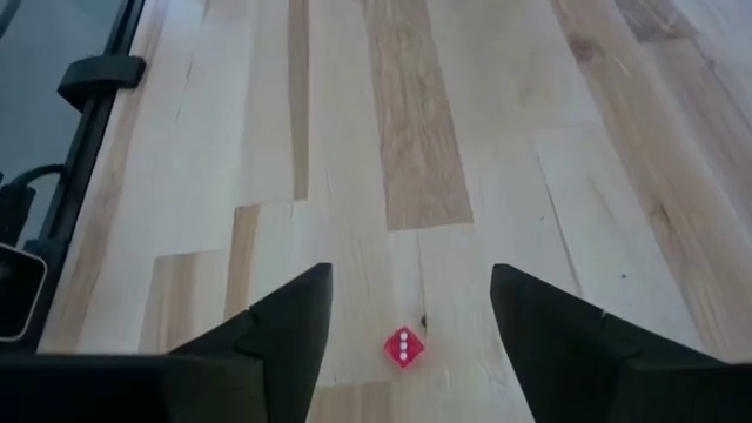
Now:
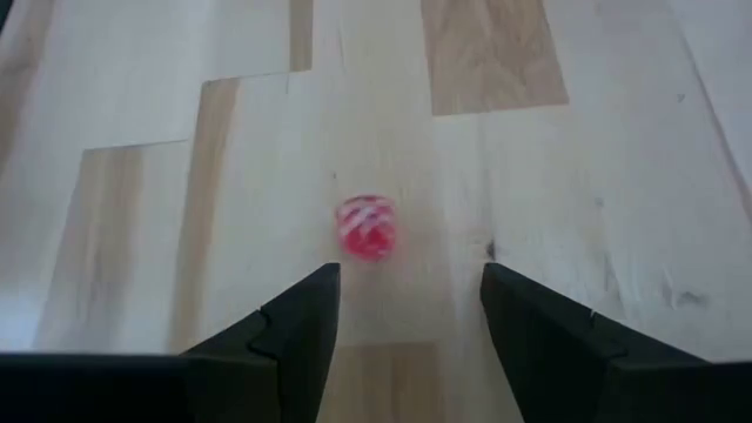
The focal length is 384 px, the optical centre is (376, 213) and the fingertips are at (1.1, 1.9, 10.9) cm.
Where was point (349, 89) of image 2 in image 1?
[333, 213]
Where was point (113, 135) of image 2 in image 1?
[174, 244]
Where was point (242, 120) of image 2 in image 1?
[262, 235]
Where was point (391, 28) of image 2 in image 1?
[360, 169]
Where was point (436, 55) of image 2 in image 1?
[389, 187]
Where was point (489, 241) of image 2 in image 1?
[422, 315]
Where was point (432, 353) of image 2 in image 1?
[389, 389]
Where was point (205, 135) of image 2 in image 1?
[238, 246]
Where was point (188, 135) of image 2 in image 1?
[226, 246]
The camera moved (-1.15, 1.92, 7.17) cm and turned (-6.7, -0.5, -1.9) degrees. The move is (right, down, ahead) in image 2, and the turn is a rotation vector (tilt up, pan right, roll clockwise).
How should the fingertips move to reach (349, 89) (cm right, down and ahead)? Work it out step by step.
Same point in image 1: (333, 213)
Lens distortion: small
With the camera's turn undone = (333, 213) rotated by (6.7, 0.5, 1.9) degrees = (337, 167)
Parallax in y = 167 - 89 = 78 px
Pixels from centre = 167 - 213 = -46 px
Depth = (focal length * move down - pixels from centre * move ahead) / parallax = (384 * 1.92 - (-46) * 7.17) / 78 = (737.28 - (-329.82)) / 78 = 1067.1 / 78 = 13.7 cm
Right of the camera = (x - centre x) * depth / focal length = (349 - 376) * 13.7 / 384 = -1.0 cm
Down from the camera = (y - centre y) * depth / focal length = (89 - 213) * 13.7 / 384 = -4.4 cm
Offset = (right, down, depth) - fingertips = (-1.0, -4.4, 13.7) - (1.1, 1.9, 10.9) = (-2.1, -6.3, 2.8) cm
Between the fingers? no
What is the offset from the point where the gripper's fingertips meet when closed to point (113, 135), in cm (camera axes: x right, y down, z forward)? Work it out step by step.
Same point in image 1: (174, 244)
Lens distortion: small
With the camera's turn undone = (174, 244) rotated by (6.7, 0.5, 1.9) degrees = (178, 192)
Parallax in x = 178 - 113 = 65 px
Pixels from centre = 178 - 376 = -198 px
Depth = (focal length * move right - pixels from centre * move ahead) / parallax = (384 * (-1.15) - (-198) * 7.17) / 65 = (-441.6 - (-1419.66)) / 65 = 978.06 / 65 = 15.0 cm
Right of the camera = (x - centre x) * depth / focal length = (113 - 376) * 15.0 / 384 = -10.3 cm
Down from the camera = (y - centre y) * depth / focal length = (135 - 213) * 15.0 / 384 = -3.0 cm
Offset = (right, down, depth) - fingertips = (-10.3, -3.0, 15.0) - (1.1, 1.9, 10.9) = (-11.4, -4.9, 4.1) cm
Between the fingers? no
